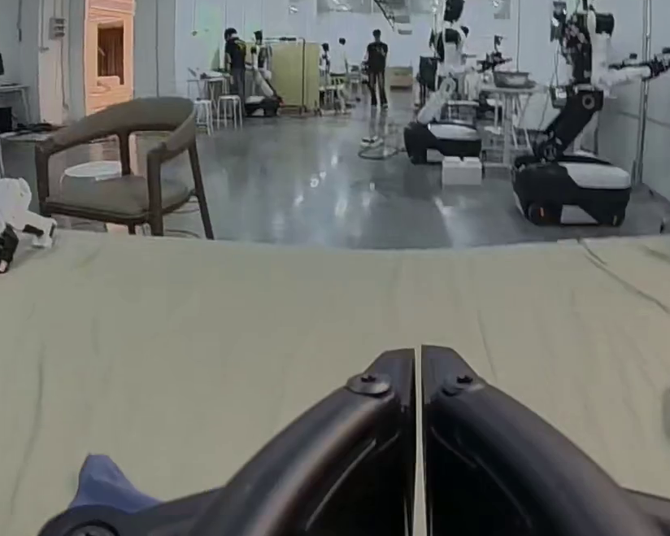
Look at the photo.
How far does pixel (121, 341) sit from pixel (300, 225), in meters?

2.09

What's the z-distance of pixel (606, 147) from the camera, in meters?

3.51

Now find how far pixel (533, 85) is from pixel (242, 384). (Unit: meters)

3.99

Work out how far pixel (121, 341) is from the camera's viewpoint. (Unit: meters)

0.70

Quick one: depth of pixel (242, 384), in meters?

0.62

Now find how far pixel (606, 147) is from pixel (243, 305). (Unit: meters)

3.87

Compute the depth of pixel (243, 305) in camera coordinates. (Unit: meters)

0.81

